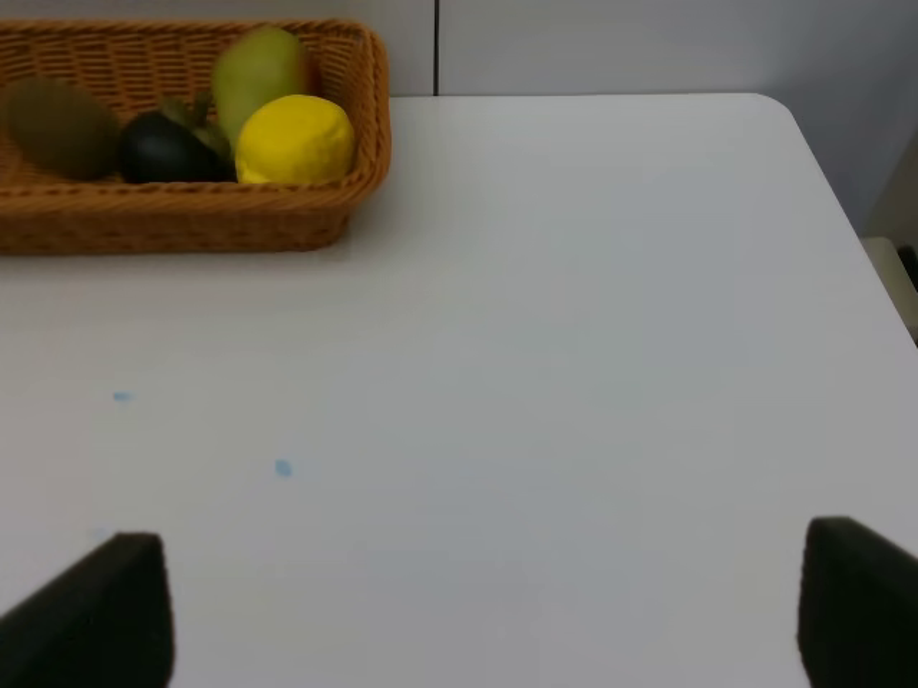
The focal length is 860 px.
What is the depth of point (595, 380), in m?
0.48
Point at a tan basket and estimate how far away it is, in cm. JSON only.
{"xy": [129, 63], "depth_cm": 60.8}
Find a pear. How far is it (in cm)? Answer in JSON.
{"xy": [263, 68], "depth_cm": 54.6}
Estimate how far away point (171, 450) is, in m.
0.44
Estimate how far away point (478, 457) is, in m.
0.44
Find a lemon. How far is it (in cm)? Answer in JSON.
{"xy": [297, 139], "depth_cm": 50.7}
